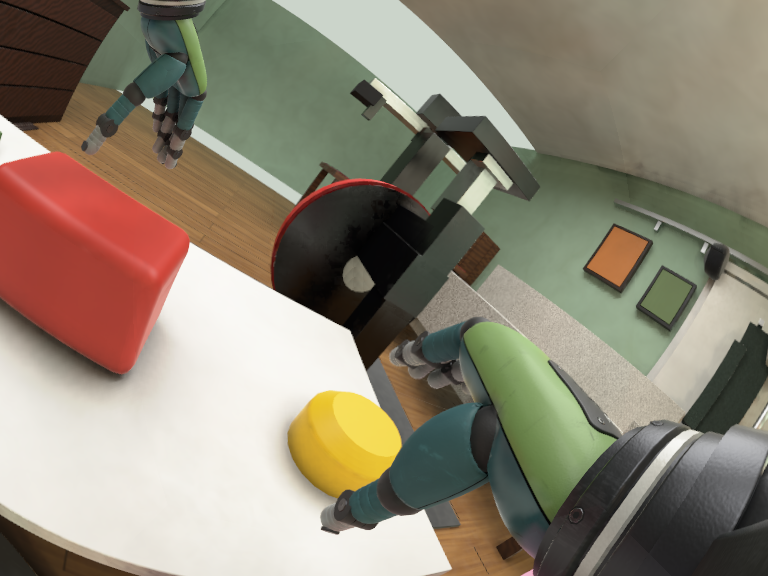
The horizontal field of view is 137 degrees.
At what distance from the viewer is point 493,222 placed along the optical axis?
3792mm

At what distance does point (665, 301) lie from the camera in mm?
1734

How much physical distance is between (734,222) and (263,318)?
3.200m

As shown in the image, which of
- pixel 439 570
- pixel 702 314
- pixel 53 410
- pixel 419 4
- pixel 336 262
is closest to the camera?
pixel 53 410

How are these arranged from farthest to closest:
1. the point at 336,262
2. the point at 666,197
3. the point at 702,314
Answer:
the point at 666,197 > the point at 702,314 > the point at 336,262

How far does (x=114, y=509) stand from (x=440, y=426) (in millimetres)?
247

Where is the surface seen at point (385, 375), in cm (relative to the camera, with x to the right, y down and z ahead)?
(0.8, 47.4, 168.9)

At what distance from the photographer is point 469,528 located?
3.155ft

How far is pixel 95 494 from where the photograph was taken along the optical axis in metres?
0.129

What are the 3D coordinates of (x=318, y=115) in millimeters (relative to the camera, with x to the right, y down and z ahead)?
(-1197, -3151, 5186)

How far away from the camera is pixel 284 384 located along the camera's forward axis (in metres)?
0.422

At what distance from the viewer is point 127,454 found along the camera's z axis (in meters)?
0.179

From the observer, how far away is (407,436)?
128.9 cm

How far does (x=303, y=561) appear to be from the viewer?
0.205 meters

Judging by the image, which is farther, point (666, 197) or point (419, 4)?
point (419, 4)

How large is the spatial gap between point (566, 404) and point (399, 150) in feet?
21.269

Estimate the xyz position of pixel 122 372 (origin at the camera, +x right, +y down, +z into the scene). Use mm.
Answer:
(-248, 80, 225)

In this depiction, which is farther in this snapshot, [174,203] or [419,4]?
[419,4]

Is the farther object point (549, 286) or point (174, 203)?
point (549, 286)

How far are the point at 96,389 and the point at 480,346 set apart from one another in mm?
317

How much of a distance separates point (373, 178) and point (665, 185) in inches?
198.48

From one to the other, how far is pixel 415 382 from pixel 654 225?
2.462 metres

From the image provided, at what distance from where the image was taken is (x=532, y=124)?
3168mm
